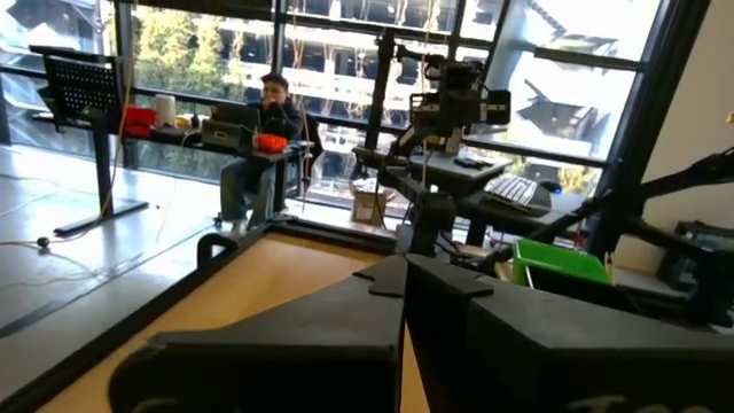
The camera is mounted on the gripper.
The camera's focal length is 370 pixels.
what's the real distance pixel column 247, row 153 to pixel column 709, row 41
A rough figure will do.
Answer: Best guess: 348 centimetres.
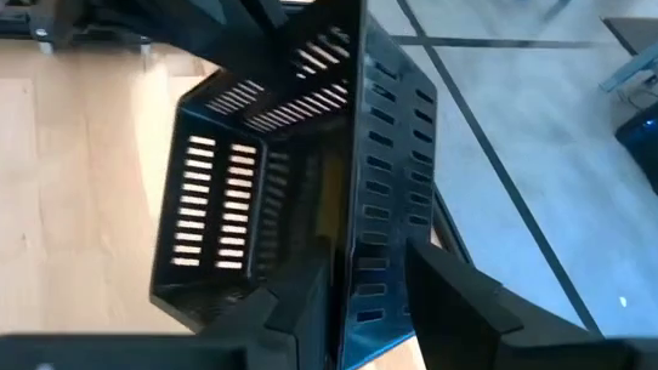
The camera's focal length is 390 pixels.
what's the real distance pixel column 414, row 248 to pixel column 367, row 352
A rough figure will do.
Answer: Best guess: 4 centimetres.
